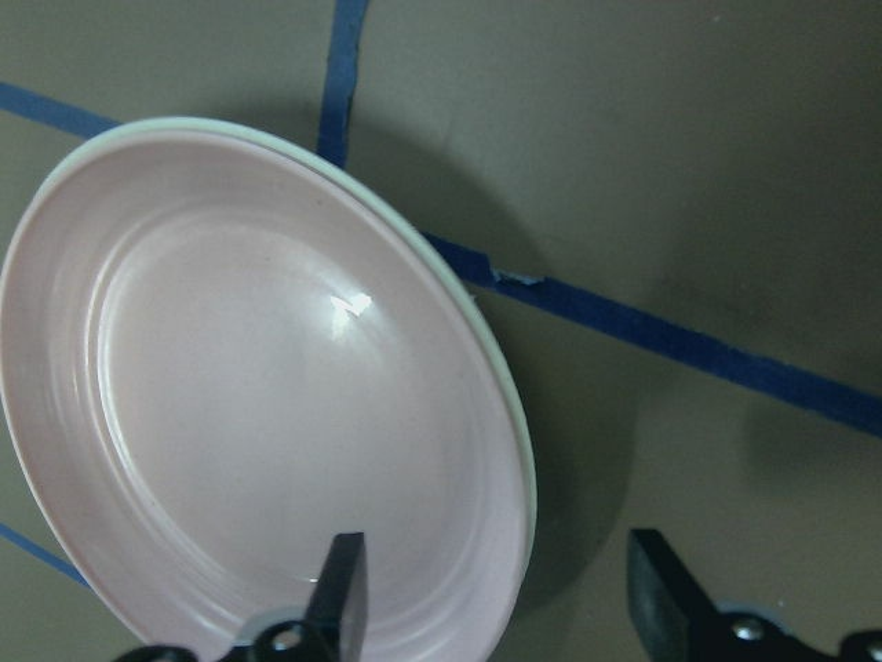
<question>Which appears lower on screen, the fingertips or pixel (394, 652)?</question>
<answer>pixel (394, 652)</answer>
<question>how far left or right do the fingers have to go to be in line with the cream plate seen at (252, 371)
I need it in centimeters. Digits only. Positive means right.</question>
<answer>-8.0</answer>
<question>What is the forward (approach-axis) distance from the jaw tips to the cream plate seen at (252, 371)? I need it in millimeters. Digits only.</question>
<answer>67</answer>
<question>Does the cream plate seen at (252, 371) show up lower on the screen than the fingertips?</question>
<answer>no</answer>
